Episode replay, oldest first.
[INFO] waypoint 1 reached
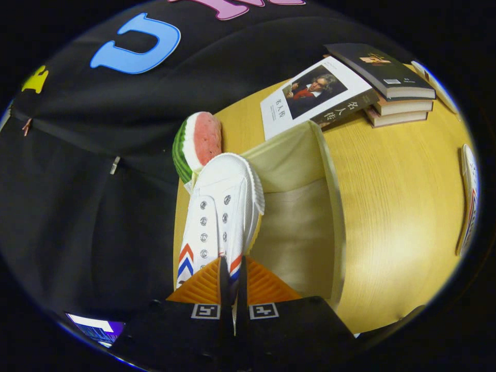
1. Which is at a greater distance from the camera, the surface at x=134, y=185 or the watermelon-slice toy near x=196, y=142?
The surface at x=134, y=185
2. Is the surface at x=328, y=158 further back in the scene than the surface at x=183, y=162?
No
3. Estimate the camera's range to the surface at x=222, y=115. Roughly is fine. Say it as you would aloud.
Five hundred ninety-six millimetres
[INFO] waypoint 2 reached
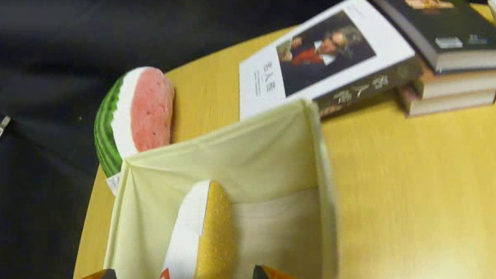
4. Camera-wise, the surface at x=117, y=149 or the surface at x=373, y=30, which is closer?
The surface at x=373, y=30
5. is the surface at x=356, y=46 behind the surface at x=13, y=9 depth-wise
No
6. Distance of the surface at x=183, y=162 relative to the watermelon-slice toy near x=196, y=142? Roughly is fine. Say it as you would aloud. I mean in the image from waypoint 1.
Seventy-one millimetres
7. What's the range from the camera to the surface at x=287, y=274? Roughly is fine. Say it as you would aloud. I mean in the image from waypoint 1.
Two hundred ninety-eight millimetres
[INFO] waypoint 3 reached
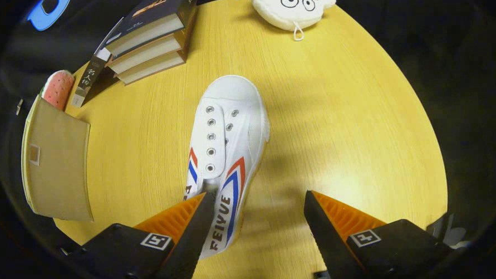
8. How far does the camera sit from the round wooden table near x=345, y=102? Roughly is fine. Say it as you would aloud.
Two hundred twenty millimetres
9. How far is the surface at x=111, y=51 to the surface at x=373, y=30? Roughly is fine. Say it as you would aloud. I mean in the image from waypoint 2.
Six hundred twenty-four millimetres
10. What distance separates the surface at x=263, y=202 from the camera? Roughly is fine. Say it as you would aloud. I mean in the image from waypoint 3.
Two hundred twelve millimetres
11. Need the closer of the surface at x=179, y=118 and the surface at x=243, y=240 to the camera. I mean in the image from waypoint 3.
The surface at x=243, y=240
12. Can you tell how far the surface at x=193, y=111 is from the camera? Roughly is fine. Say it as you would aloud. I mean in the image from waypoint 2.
Five hundred forty-eight millimetres
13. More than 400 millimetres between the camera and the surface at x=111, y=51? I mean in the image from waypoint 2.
Yes
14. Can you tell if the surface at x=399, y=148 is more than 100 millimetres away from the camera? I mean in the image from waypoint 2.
Yes
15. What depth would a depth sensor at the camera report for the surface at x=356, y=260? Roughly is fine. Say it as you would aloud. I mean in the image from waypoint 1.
Two hundred thirty-four millimetres
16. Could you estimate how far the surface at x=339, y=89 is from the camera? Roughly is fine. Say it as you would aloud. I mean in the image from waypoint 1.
Two hundred twenty-six millimetres
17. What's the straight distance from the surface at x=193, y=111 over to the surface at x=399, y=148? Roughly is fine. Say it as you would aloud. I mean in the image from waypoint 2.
Three hundred ninety-six millimetres
